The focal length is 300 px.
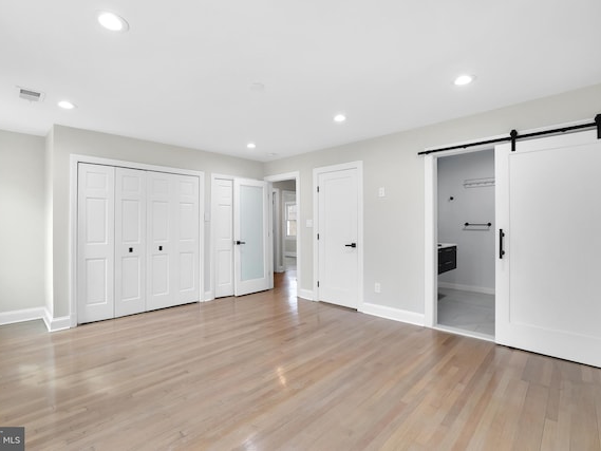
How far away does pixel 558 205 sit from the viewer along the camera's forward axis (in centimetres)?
297

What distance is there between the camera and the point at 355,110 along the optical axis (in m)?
3.34

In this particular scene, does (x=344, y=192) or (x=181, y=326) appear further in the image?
(x=344, y=192)

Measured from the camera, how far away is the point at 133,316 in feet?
13.7

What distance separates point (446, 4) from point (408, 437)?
2567mm

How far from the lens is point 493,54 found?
90.0 inches

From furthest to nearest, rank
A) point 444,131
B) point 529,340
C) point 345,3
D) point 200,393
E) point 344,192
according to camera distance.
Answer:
point 344,192
point 444,131
point 529,340
point 200,393
point 345,3

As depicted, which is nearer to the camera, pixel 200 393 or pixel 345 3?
pixel 345 3

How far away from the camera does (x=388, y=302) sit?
4186 millimetres

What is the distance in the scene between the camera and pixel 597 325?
2780 mm

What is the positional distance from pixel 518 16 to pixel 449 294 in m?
4.69

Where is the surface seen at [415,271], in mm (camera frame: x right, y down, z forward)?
(1476, 599, 3925)

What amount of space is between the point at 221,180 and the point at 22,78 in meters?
3.00

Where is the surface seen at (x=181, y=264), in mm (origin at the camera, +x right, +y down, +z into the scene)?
(-1921, 628, 4742)

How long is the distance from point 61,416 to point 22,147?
3.79 meters

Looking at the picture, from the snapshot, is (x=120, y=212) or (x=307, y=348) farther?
(x=120, y=212)

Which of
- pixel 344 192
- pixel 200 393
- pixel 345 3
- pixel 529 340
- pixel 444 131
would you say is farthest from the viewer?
pixel 344 192

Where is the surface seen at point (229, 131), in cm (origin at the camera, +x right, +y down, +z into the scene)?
(-96, -127, 402)

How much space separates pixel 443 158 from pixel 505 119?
271 cm

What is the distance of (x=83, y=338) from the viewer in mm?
3333

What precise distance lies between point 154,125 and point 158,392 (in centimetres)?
304

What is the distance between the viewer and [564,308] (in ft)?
9.62

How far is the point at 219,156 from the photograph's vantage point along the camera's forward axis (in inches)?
208
